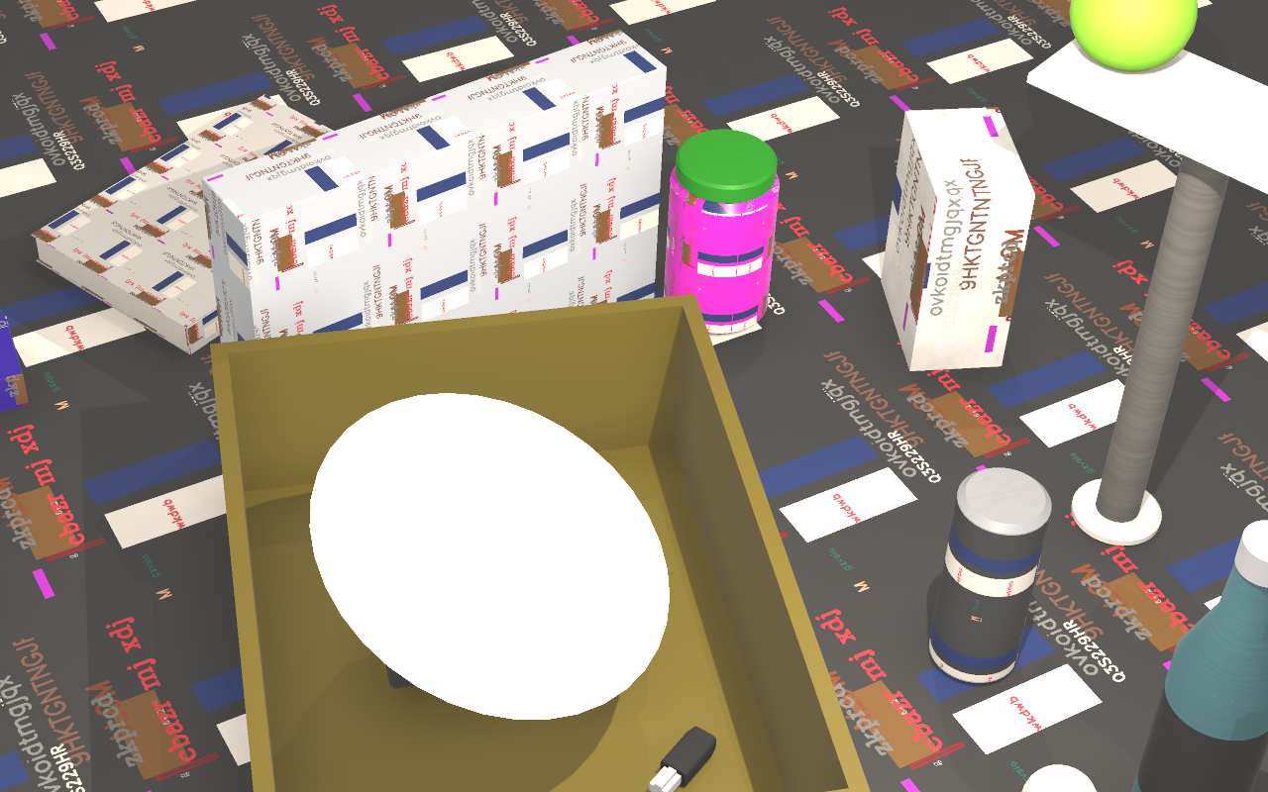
Give me the depth of the box at (x=956, y=238).
a. 11.1 meters b. 1.4 meters c. 2.8 meters d. 5.6 meters
Answer:
b.
So which is further, the plug or the jar at (x=722, y=227)?
a. the plug b. the jar
Answer:
b.
narrower than 0.2 meters, the jar at (x=722, y=227)?
a. Yes b. No
Answer:
a.
how long is the box at (x=956, y=238) actually, not in the image
a. 0.3 meters b. 0.2 meters
Answer:
b.
